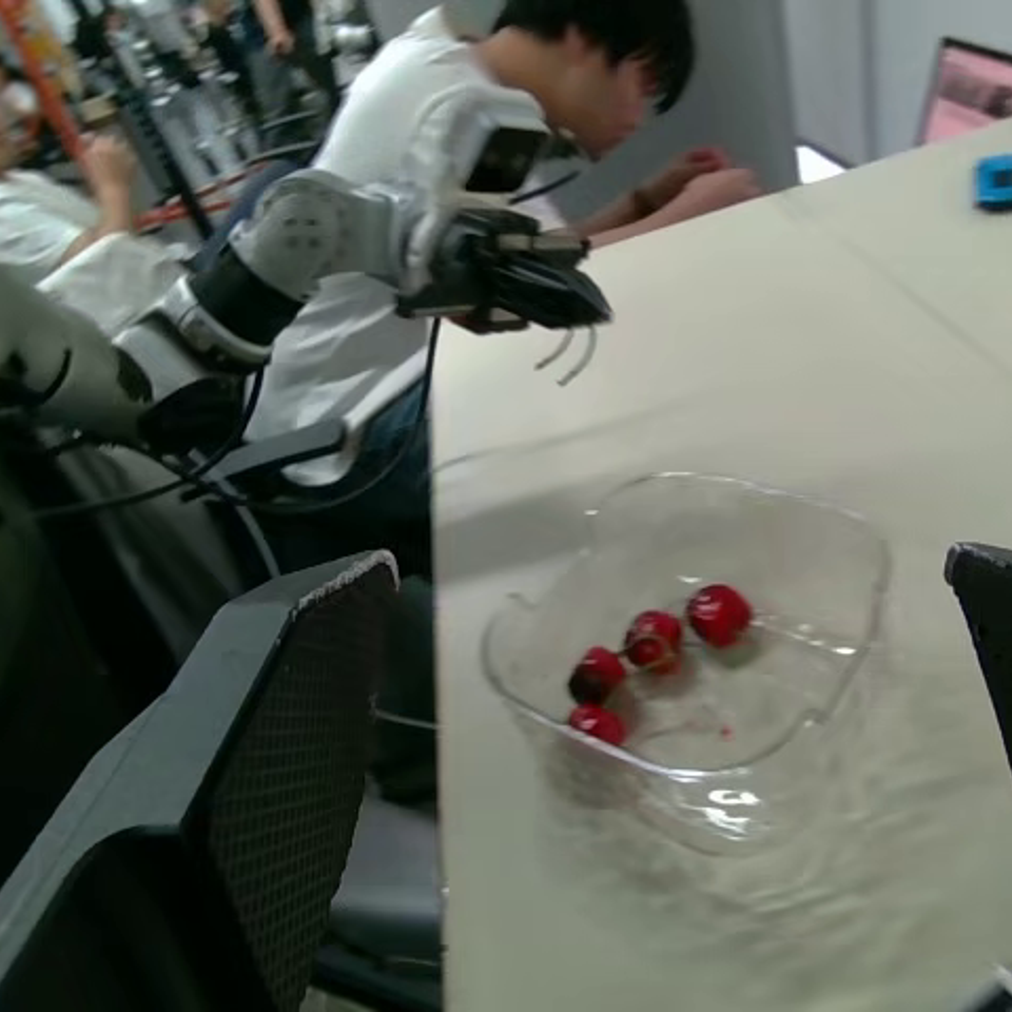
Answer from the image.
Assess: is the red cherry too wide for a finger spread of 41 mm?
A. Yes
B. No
B
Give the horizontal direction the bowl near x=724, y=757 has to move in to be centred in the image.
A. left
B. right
A
